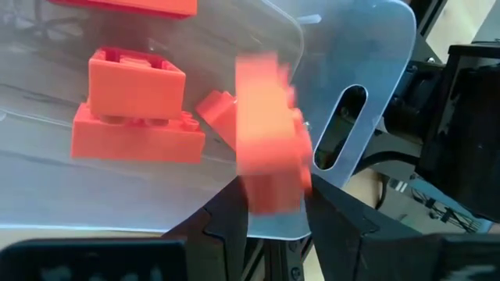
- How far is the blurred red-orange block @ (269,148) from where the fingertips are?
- 0.9 inches
